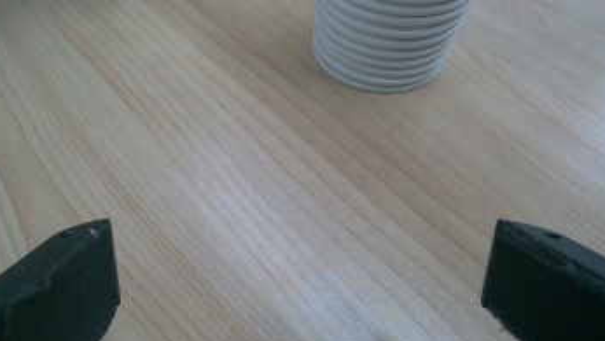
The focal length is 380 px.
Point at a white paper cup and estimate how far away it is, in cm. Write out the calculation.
Position in the image: (382, 39)
Edges: (313, 46), (450, 46)
Span in pixels = 450 - 313 = 137 px
Real span: about 6.6 cm
Depth = focal length * real span / span in pixels = 380 * 6.6 / 137 = 18.3 cm
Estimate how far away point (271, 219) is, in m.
0.155
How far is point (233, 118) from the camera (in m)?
0.185
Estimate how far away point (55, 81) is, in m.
0.201
